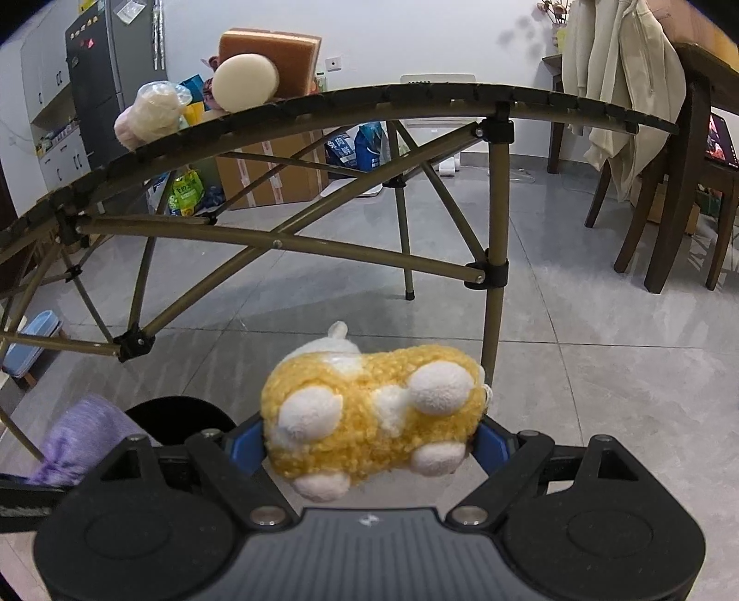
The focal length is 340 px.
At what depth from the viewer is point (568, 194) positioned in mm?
1398

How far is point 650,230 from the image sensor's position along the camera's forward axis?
1.073 meters

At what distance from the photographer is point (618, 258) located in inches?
32.94

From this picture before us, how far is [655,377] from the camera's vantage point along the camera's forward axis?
21.50 inches

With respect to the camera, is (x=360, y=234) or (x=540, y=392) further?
(x=360, y=234)

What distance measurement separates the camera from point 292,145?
4.627 ft

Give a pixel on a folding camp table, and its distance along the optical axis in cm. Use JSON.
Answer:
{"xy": [415, 99], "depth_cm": 17.4}

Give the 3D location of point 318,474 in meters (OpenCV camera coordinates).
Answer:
(-0.018, 0.047, 0.108)

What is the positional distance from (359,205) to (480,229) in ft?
1.867

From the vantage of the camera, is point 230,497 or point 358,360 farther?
point 358,360

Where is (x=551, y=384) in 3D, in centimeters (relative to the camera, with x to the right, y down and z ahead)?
(33.9, 9.6, 58.6)

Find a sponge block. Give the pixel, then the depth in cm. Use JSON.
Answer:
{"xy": [273, 55], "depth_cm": 22.9}

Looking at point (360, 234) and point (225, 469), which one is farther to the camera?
point (360, 234)

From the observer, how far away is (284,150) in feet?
4.685

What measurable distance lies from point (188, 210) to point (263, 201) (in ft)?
1.750

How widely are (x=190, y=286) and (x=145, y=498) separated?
1172mm

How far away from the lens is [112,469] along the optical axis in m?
0.065

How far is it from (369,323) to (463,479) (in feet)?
1.380

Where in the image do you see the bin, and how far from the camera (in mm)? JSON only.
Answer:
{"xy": [180, 416], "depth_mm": 302}

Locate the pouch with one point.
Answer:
[78,438]

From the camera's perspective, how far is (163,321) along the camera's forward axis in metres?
0.307
